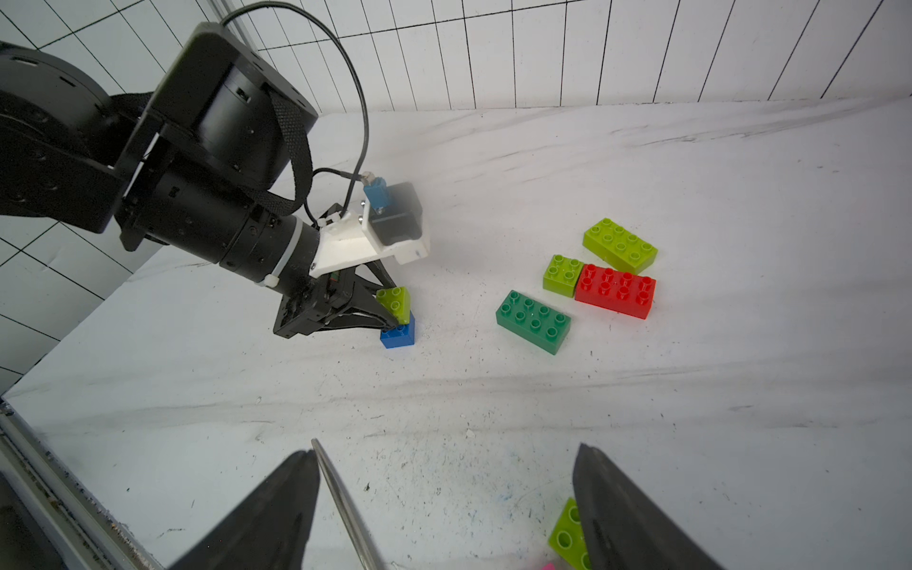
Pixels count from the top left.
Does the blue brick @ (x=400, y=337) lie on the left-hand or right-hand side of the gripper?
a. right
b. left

b. left

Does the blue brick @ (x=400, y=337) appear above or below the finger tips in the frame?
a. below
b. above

b. above

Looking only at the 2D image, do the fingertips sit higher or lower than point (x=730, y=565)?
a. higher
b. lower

a. higher

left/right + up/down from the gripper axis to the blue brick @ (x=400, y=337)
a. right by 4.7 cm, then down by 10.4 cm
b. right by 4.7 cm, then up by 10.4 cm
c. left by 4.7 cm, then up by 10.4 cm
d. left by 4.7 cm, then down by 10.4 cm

d. left by 4.7 cm, then down by 10.4 cm

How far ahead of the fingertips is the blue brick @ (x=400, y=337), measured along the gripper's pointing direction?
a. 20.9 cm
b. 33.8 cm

a. 20.9 cm

